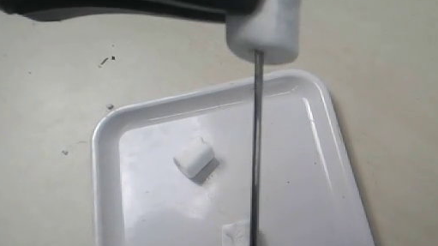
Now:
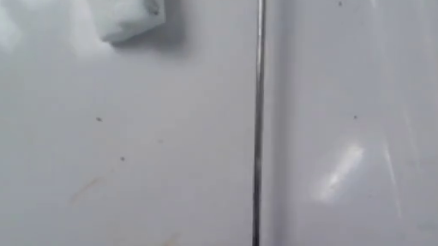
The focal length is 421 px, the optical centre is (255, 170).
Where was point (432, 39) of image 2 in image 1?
out of view
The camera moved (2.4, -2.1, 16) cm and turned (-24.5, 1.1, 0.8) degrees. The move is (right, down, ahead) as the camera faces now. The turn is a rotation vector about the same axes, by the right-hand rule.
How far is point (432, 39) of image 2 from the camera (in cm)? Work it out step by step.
Same point in image 1: out of view, so can't triangulate
Depth by eye ≈ 11.8 cm
